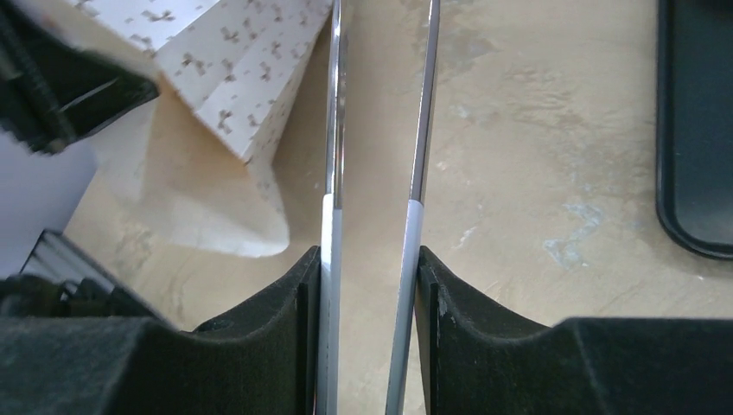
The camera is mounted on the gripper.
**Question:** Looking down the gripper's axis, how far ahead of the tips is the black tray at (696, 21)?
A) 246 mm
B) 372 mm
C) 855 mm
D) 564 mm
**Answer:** A) 246 mm

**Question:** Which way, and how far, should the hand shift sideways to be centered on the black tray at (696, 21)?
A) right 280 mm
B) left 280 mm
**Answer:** A) right 280 mm

